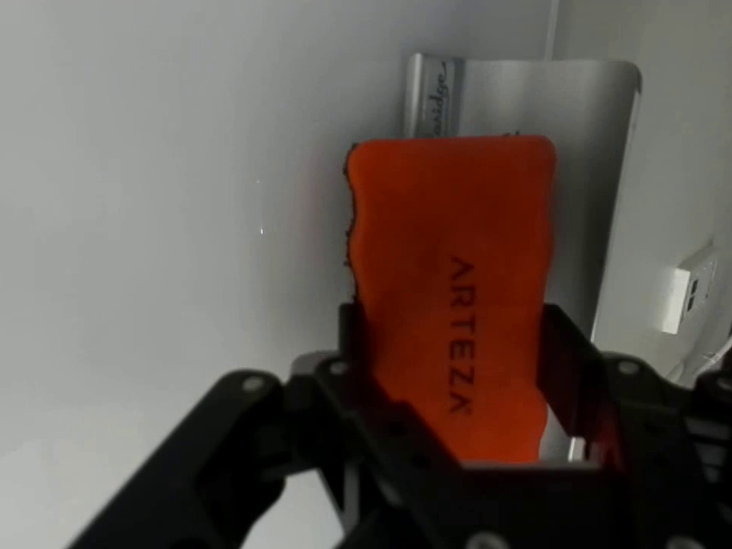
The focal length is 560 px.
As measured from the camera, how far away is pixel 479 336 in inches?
6.35

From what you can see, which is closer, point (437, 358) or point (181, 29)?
point (181, 29)

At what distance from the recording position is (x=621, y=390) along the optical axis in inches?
4.59

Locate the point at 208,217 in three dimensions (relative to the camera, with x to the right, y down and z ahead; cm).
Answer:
(-4.0, -1.5, 14.2)

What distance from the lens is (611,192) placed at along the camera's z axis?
6.41 inches

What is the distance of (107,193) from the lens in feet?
0.40

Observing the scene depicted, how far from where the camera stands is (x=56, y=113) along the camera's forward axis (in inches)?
4.34

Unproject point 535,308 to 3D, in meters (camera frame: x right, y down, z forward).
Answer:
(0.048, 0.010, 0.162)

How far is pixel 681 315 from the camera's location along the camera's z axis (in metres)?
0.58

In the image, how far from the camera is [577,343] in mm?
140

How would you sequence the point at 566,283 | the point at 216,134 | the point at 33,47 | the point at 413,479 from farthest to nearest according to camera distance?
the point at 566,283 → the point at 216,134 → the point at 33,47 → the point at 413,479

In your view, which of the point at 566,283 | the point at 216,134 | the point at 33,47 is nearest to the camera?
the point at 33,47

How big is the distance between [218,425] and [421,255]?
0.250 ft

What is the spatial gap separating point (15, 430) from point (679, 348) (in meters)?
0.72

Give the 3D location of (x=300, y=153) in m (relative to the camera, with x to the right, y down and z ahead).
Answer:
(-0.019, -0.035, 0.160)

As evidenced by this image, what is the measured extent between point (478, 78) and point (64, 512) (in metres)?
0.17

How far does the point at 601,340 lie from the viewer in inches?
17.36

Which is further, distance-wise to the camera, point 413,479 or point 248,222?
point 248,222

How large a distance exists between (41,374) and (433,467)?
9.0 cm

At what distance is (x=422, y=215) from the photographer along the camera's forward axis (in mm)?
154

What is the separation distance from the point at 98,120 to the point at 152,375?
0.06 m

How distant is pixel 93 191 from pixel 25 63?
27mm

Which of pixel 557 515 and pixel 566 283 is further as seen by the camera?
pixel 566 283
